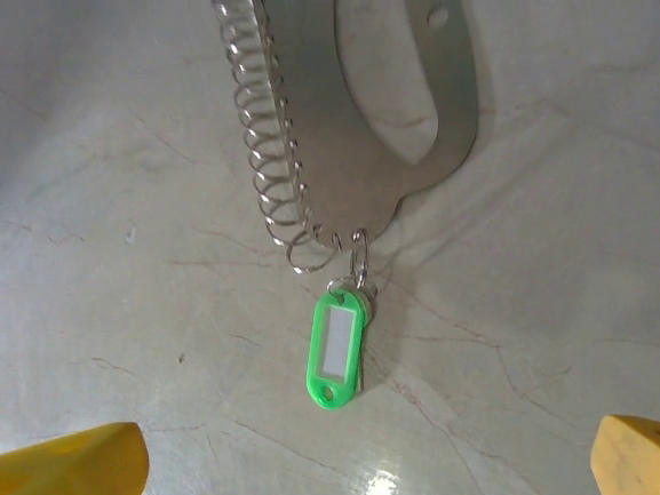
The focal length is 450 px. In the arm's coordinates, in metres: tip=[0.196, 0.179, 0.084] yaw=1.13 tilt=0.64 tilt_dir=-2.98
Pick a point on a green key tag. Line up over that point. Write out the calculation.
Green key tag: at (336, 349)
Where the gripper would land: (450, 382)
Error right in the picture ≈ -0.046 m
Error up in the picture ≈ 0.010 m
Picture right, in the arm's axes = (cos(yaw), sin(yaw)) = (cos(1.13), sin(1.13)) = (0.427, 0.904)
Picture up, in the arm's axes = (-sin(yaw), cos(yaw)) = (-0.904, 0.427)
Move = error right × picture right + error up × picture up = -0.046 × (0.427, 0.904) + 0.010 × (-0.904, 0.427) = (-0.029, -0.037) m
New position = tip + move = (0.196, 0.179) + (-0.029, -0.037) = (0.167, 0.142) m
Length of the move = √((-0.029)² + (-0.037)²) = 0.047 m
Lined up already (within 0.02 m)? 0.047 ≥ 0.02, so no
